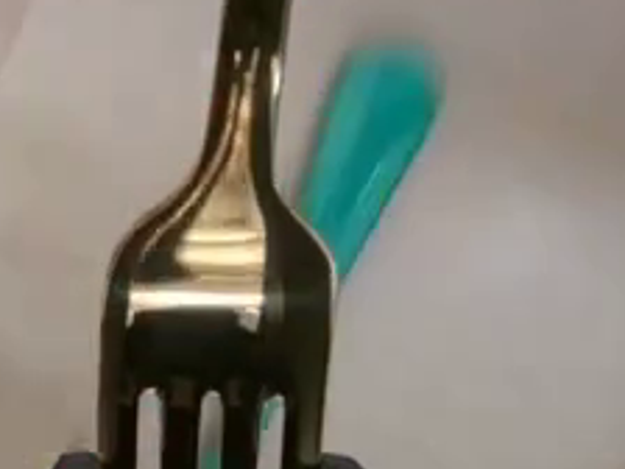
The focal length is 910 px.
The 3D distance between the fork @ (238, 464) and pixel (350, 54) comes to 117 mm.
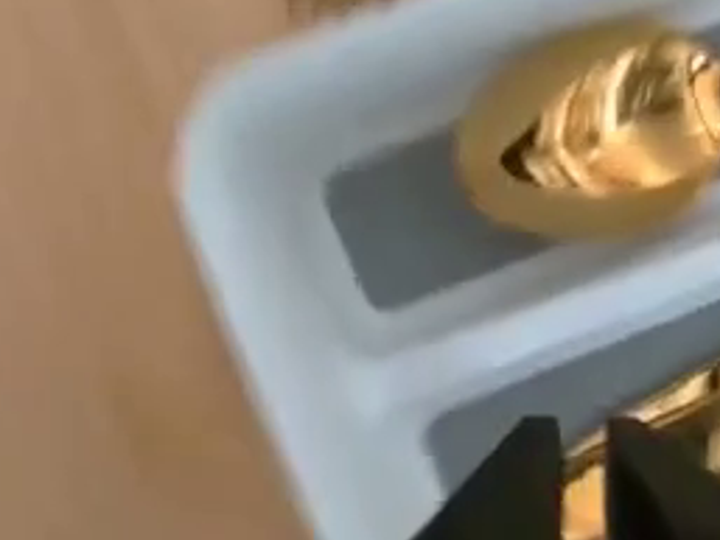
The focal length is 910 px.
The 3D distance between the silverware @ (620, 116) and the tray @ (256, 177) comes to 66 mm.
